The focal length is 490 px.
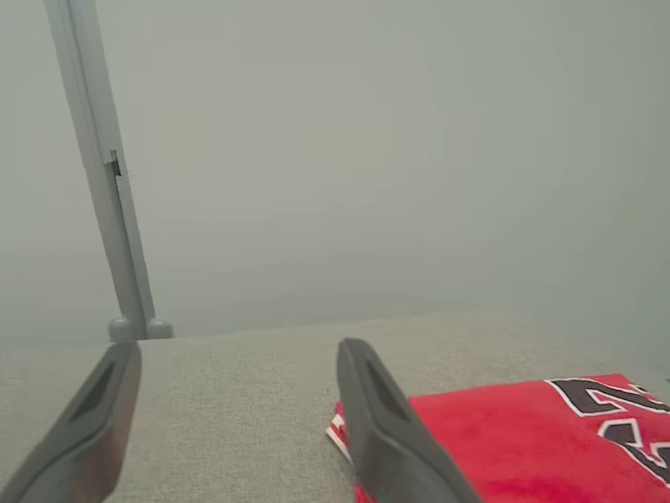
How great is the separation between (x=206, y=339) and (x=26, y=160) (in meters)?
0.421

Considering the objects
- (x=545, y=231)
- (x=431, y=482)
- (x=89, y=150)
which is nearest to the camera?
(x=431, y=482)

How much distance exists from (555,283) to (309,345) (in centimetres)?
52.9

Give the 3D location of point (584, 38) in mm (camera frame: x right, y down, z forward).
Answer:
(302, -262, 706)

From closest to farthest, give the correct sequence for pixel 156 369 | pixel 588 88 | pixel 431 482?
pixel 431 482, pixel 156 369, pixel 588 88

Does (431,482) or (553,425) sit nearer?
(431,482)

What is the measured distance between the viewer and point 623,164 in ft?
2.548

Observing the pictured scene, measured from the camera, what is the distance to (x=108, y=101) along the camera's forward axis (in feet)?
2.048

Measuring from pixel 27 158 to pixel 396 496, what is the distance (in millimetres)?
734

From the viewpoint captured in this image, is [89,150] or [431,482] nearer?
[431,482]

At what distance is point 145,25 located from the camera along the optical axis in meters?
0.603

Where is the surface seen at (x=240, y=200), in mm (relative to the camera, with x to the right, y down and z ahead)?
(-136, -74, 701)

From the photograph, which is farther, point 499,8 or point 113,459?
point 499,8

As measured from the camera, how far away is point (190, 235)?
70.7cm

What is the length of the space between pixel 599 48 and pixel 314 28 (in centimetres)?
36.1

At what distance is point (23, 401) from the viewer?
34.2cm

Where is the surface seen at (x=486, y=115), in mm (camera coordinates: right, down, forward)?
(192, -176, 719)

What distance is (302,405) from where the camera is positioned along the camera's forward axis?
35.0 centimetres

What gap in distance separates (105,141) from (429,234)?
1.576 ft

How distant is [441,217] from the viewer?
762 millimetres

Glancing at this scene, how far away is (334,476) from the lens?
0.936 feet

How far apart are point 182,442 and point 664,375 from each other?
90.7 centimetres

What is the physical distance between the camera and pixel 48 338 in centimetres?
73.2
